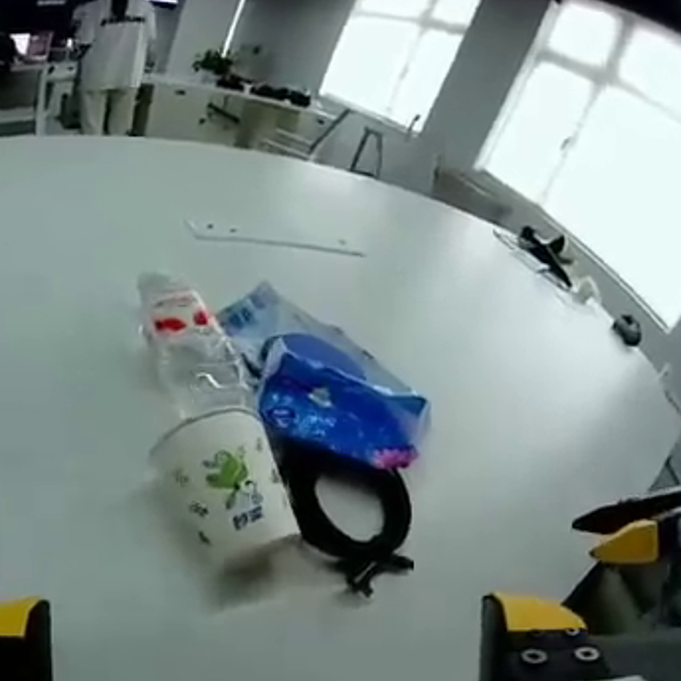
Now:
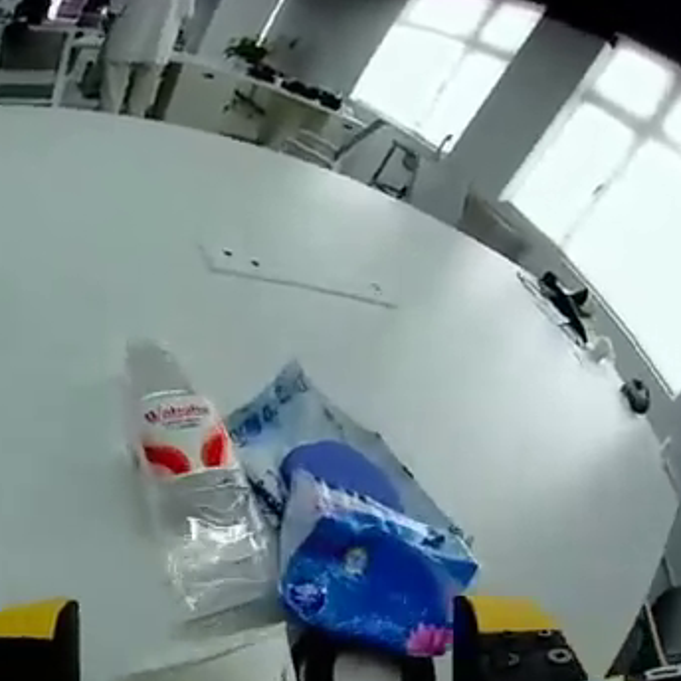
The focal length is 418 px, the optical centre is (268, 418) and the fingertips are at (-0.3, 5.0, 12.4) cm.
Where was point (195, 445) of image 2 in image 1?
[188, 314]
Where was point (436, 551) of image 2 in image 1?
[390, 394]
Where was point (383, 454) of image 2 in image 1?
[345, 343]
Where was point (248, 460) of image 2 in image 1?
[233, 341]
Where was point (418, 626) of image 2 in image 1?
[383, 450]
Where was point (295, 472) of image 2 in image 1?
[270, 348]
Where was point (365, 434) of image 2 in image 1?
[328, 329]
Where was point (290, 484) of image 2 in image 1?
[266, 356]
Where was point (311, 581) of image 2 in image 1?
[286, 407]
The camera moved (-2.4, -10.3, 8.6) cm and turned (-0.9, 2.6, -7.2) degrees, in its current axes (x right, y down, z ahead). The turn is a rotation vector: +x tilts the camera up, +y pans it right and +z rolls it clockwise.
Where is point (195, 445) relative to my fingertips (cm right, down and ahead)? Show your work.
In image 1: (188, 314)
Lens distortion: small
Corrected for the turn = (188, 314) rotated by (0.9, -2.6, 7.2) degrees = (182, 295)
Parallax in y = 295 - 445 = -150 px
Pixels from centre = 295 - 418 = -123 px
Depth = (focal length × move down - pixels from centre × move ahead) / parallax = (418 × (-10.3) - (-123) × 8.6) / (-150) = (-4305.4 - (-1057.8)) / (-150) = -3247.6 / (-150) = 21.7 cm
Right of the camera = (x - centre x) × depth / focal length = (195 - 268) × 21.7 / 418 = -3.8 cm
Down from the camera = (y - centre y) × depth / focal length = (445 - 418) × 21.7 / 418 = 1.4 cm
Offset = (right, down, depth) - fingertips = (-3.8, 1.4, 21.7) - (-0.3, 5.0, 12.4) = (-3.5, -3.6, 9.3) cm
Between the fingers? no
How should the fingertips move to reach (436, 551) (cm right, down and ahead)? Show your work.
In image 1: (390, 394)
Lens distortion: too large to triangulate
Depth by eye ≈ 25.4 cm
Right of the camera ≈ 11.3 cm
Down from the camera ≈ 8.9 cm
Offset = (right, down, depth) - fingertips = (11.3, 8.9, 25.4) - (-0.3, 5.0, 12.4) = (11.6, 3.9, 13.0) cm
Between the fingers? no
